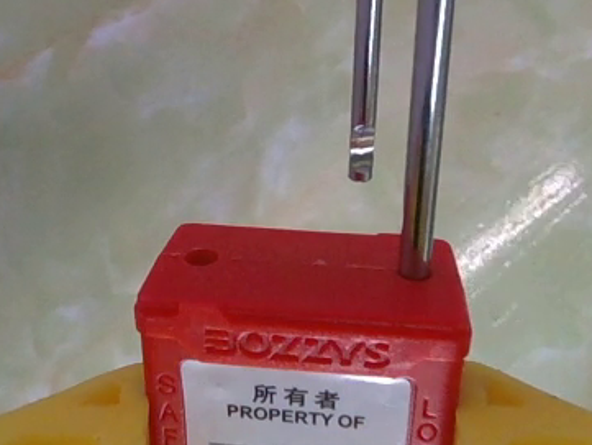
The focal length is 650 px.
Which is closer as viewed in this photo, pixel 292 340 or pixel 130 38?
pixel 292 340

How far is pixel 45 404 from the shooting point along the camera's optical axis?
0.264 ft

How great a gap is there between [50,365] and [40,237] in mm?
34

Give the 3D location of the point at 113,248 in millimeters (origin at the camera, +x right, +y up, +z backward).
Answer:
(-48, -7, -171)

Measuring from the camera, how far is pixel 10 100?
0.16m

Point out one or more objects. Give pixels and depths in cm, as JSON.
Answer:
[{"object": "red safety padlock", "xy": [304, 399], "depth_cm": 7.7}]

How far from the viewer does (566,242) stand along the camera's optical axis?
19.3 centimetres

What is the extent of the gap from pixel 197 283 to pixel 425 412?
3.0 centimetres

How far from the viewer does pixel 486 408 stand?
0.262ft

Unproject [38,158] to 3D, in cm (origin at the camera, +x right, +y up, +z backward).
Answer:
(-6.6, 1.6, -16.4)

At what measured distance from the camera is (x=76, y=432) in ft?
0.24

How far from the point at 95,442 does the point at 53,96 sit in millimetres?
113

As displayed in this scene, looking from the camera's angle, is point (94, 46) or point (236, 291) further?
point (94, 46)

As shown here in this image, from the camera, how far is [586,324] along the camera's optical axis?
0.649 feet

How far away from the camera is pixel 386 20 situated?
17.4 cm

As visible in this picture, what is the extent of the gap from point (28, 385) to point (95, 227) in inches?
1.76

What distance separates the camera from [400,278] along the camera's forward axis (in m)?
0.08

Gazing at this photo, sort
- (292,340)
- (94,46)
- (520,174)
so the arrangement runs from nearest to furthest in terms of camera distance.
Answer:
(292,340) → (94,46) → (520,174)
